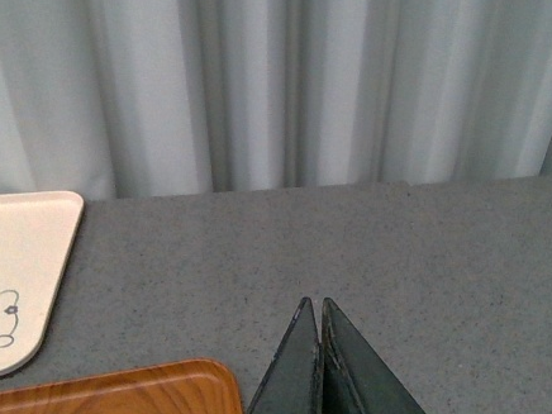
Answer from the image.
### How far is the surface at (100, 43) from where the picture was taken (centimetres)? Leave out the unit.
54.4

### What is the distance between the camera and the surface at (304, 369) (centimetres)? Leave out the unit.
7.9

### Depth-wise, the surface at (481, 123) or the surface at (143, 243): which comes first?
surface at (143, 243)

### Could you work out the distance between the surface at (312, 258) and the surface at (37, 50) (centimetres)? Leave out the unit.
36.2

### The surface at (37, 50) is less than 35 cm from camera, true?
No.

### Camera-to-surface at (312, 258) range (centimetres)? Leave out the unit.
53.6

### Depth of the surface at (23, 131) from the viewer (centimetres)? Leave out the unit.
55.9

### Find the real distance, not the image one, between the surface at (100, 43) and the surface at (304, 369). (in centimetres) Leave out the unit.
54.5

